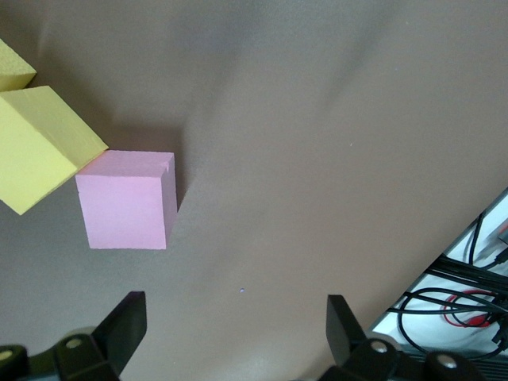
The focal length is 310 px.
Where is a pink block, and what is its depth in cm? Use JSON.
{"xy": [128, 200], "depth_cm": 22.4}
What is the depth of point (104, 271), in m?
0.32
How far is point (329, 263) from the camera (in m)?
0.34
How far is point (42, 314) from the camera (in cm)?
33.4
